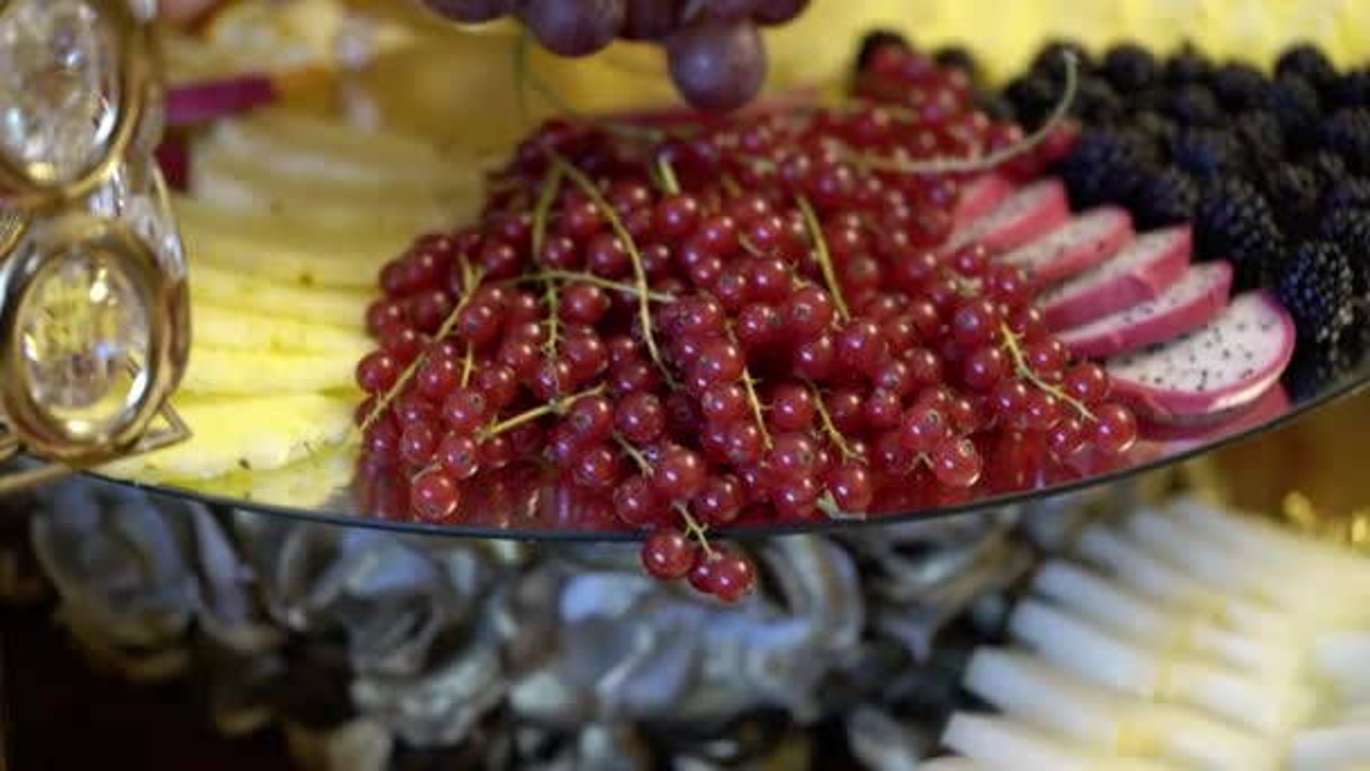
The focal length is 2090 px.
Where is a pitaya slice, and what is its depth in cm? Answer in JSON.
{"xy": [1208, 364], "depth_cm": 41.9}
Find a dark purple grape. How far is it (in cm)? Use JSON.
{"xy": [717, 64], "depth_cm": 43.7}
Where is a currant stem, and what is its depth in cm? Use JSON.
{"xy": [992, 156], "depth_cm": 46.3}
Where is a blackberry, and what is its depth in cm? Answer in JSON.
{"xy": [1238, 231], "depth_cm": 44.8}
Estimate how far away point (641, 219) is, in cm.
42.1
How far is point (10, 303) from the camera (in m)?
0.300
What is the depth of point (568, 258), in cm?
41.9
